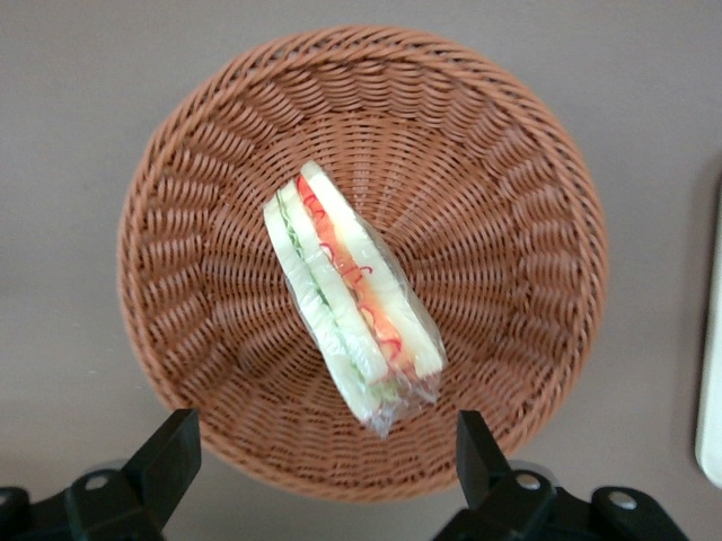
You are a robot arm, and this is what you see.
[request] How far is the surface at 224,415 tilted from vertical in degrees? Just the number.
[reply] 30
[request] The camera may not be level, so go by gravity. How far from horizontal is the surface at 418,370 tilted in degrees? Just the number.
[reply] 22
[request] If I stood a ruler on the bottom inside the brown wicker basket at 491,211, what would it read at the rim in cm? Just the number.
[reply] 4.5
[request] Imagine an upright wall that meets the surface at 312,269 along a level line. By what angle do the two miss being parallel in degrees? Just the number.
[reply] 47
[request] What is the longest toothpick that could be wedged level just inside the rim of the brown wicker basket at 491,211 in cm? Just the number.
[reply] 27.2
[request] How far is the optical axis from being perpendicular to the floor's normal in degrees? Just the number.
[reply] 78
